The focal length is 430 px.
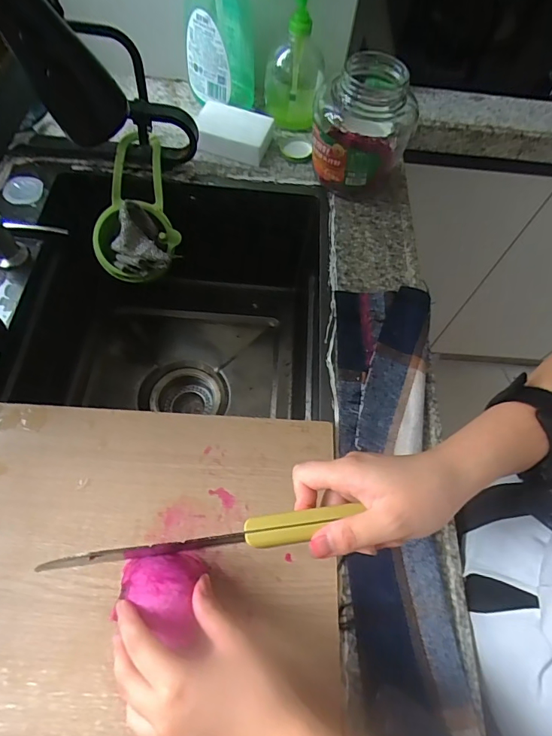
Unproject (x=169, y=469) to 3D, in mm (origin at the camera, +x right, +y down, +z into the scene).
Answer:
(-99, 95, 403)

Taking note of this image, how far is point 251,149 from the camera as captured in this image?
590mm

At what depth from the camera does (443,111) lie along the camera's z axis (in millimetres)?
723

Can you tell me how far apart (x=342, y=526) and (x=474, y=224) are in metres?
0.880

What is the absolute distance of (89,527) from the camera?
1.234ft

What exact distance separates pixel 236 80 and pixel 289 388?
0.478 m

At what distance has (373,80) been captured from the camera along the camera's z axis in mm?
560

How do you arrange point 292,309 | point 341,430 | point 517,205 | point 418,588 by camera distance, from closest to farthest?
point 418,588 < point 341,430 < point 292,309 < point 517,205

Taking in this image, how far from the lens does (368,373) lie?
468mm

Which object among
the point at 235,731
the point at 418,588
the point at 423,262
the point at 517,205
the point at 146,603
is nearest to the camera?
the point at 235,731

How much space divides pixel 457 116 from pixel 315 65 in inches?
10.91

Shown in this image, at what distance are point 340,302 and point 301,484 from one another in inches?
10.92

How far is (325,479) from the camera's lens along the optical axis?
11.40 inches

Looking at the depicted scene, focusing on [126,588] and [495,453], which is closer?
[495,453]

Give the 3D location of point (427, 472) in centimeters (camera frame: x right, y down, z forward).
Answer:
(9.7, 6.6, 27.6)

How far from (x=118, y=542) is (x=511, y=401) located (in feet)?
1.105

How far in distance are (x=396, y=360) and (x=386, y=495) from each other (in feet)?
0.753

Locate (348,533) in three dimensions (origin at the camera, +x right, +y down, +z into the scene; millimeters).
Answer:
(45, 103, 268)

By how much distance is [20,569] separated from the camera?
0.358 m

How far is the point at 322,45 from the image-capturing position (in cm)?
65.6

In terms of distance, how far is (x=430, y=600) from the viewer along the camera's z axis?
14.54 inches

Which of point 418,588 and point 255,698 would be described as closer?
point 255,698

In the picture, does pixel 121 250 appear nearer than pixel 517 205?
Yes
